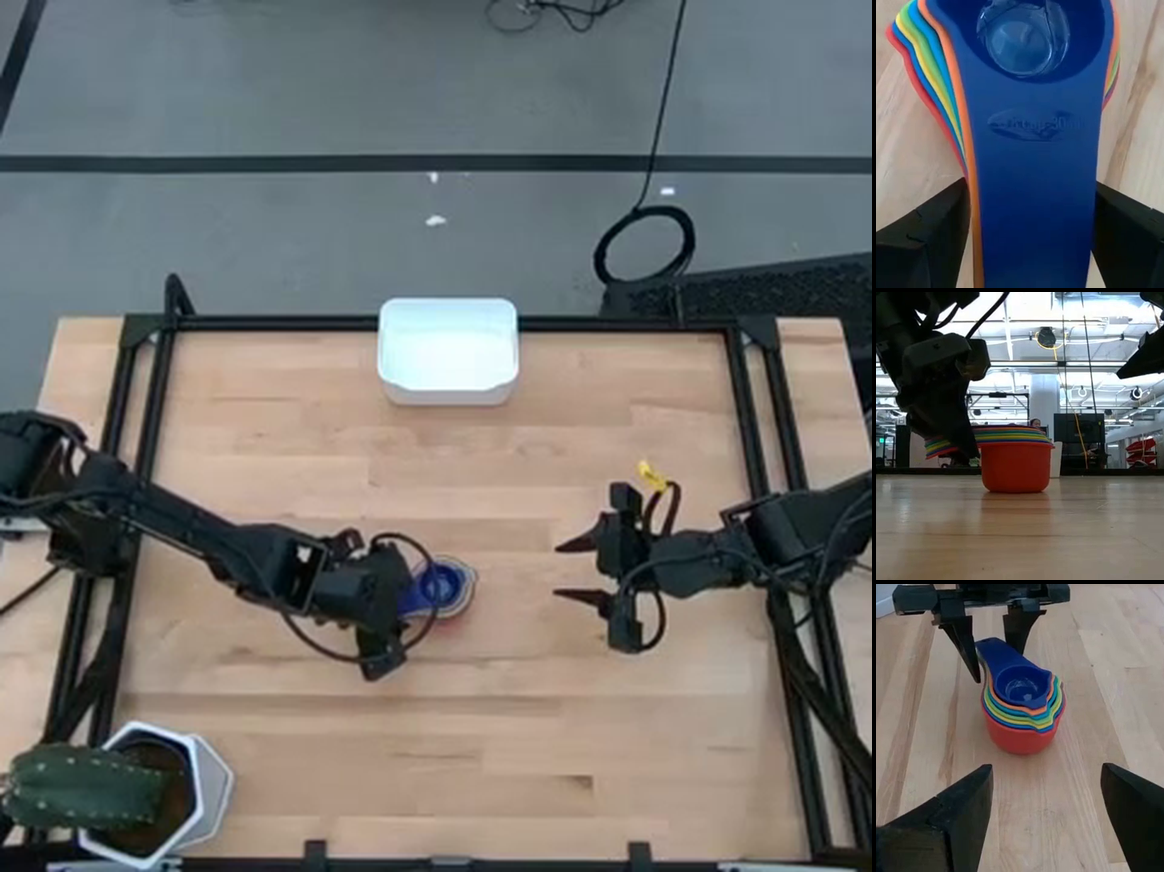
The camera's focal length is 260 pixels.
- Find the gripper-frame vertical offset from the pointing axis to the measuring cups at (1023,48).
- 5.7 centimeters up relative to the gripper axis.
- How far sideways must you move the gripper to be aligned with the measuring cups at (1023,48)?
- Should be 0.3 centimeters to the left.
